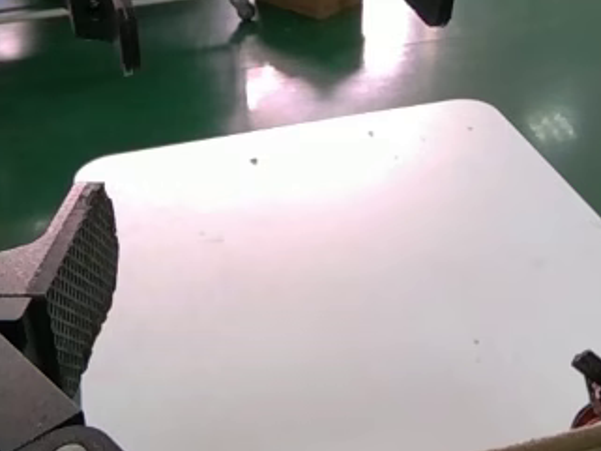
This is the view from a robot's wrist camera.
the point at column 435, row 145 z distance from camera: 97 centimetres.
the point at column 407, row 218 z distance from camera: 87 centimetres.
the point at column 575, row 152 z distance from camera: 212 centimetres.
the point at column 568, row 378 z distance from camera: 69 centimetres.
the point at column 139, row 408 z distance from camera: 69 centimetres.
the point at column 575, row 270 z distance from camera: 80 centimetres.
